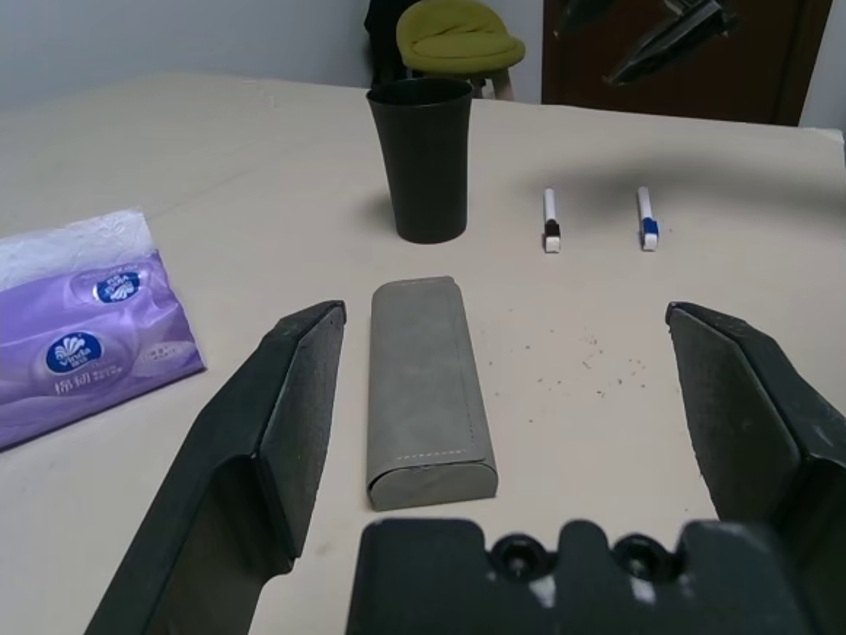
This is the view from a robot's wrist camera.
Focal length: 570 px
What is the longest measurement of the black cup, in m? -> around 0.133 m
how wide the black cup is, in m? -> around 0.063 m
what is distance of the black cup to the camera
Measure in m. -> around 0.400 m
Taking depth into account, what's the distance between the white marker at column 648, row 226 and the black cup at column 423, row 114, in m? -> around 0.198 m
